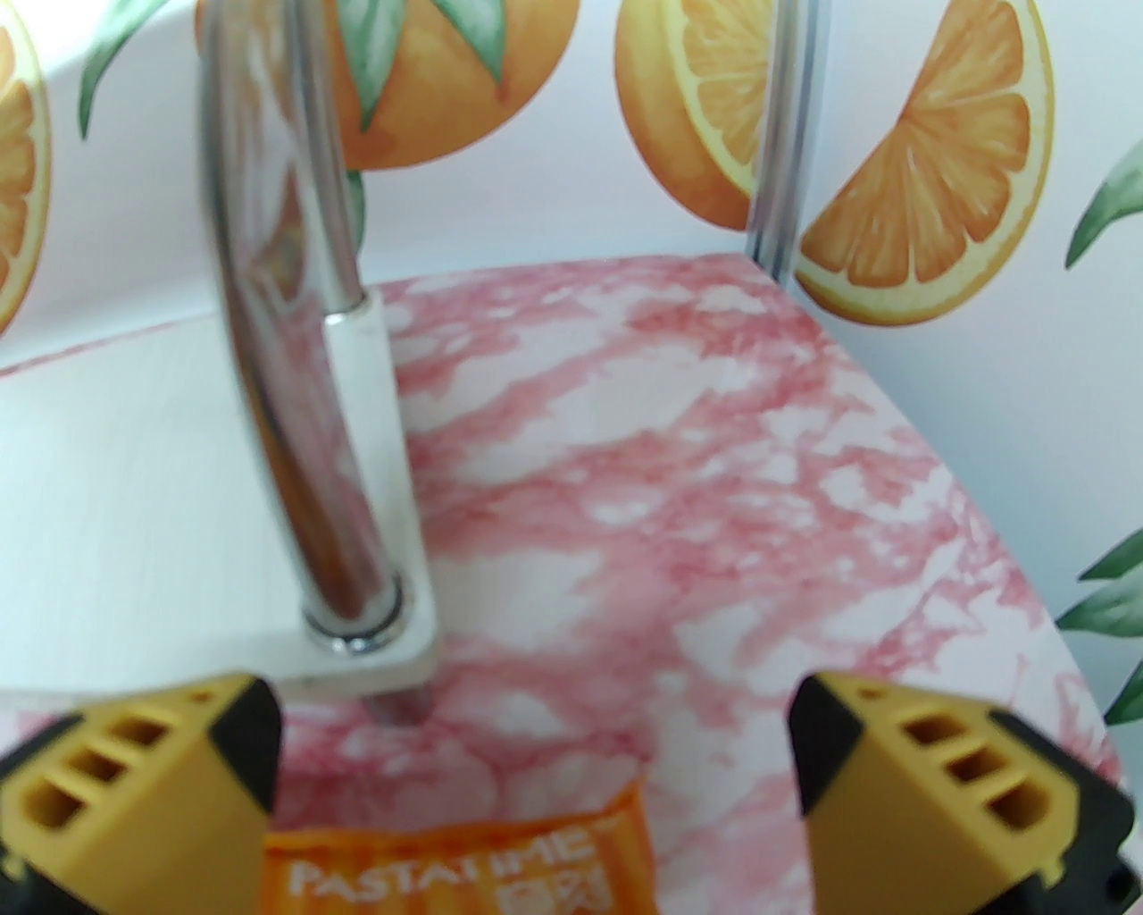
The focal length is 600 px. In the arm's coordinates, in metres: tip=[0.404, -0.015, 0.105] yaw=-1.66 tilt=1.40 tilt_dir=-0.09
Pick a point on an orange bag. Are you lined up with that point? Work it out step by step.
Orange bag: pixel (589, 862)
Spot straight below the gripper: (541, 847)
Offset right in the picture ≈ 0.015 m
Offset up in the picture ≈ -0.006 m
Picture right, in the arm's axes = (cos(yaw), sin(yaw)) = (cos(-1.66), sin(-1.66)) = (-0.089, -0.996)
Picture up, in the arm's axes = (-sin(yaw), cos(yaw)) = (0.996, -0.089)
Move = offset right · picture right + offset up · picture up = 0.015 · (-0.089, -0.996) + (-0.006) · (0.996, -0.089) = (-0.007, -0.014) m
Target = tip + move = (0.404, -0.015) + (-0.007, -0.014) = (0.397, -0.029) m
Distance to move = √((-0.007)² + (-0.014)²) = 0.016 m
Lined up (within 0.02 m)? 0.016 < 0.02, so yes
